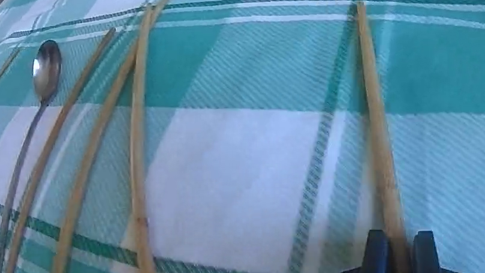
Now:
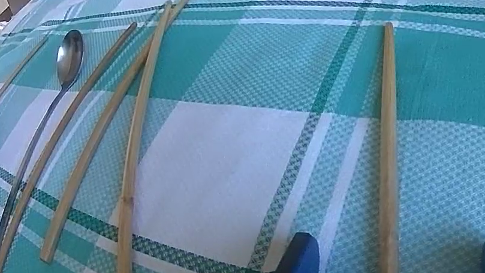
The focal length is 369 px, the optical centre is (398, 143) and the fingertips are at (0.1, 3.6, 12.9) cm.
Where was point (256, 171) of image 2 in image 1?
[277, 177]
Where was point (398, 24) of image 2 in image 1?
[394, 18]
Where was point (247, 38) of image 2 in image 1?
[240, 38]
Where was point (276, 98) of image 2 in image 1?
[283, 99]
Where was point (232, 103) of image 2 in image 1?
[237, 107]
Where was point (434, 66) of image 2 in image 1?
[437, 59]
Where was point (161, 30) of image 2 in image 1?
[145, 34]
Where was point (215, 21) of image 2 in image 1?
[201, 21]
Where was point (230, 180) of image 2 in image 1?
[250, 188]
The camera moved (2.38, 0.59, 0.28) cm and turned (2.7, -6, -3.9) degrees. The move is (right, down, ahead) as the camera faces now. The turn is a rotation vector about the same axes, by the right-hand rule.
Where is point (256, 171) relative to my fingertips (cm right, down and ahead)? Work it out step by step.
Match in image 1: (277, 177)
Lens distortion: small
With the camera's turn undone = (277, 177) rotated by (-2.7, 6, 3.9) degrees = (315, 187)
Parallax in x = 315 − 256 = 59 px
Pixels from centre = 315 − 398 = -83 px
Depth = (focal length × move right − pixels from centre × move ahead) / parallax = (369 × 2.38 − (-83) × 0.28) / 59 = (878.22 − (-23.24)) / 59 = 901.46 / 59 = 15.3 cm
Right of the camera ≈ -6.2 cm
Down from the camera ≈ 1.3 cm
From the fingertips = (right, down, depth) − fingertips = (-6.2, 1.3, 15.3) − (0.1, 3.6, 12.9) = (-6.3, -2.3, 2.4) cm
Between the fingers? no
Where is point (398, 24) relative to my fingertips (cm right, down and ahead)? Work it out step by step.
Match in image 1: (394, 18)
Lens distortion: small
With the camera's turn undone = (394, 18) rotated by (-2.7, 6, 3.9) degrees = (440, 38)
Parallax in x = 440 − 398 = 42 px
Pixels from centre = 440 − 398 = 42 px
Depth = (focal length × move right − pixels from centre × move ahead) / parallax = (369 × 2.38 − 42 × 0.28) / 42 = (878.22 − 11.76) / 42 = 866.46 / 42 = 20.6 cm
Right of the camera ≈ 0.0 cm
Down from the camera ≈ -6.8 cm
From the fingertips = (right, down, depth) − fingertips = (0.0, -6.8, 20.6) − (0.1, 3.6, 12.9) = (-0.1, -10.4, 7.7) cm
Between the fingers? no
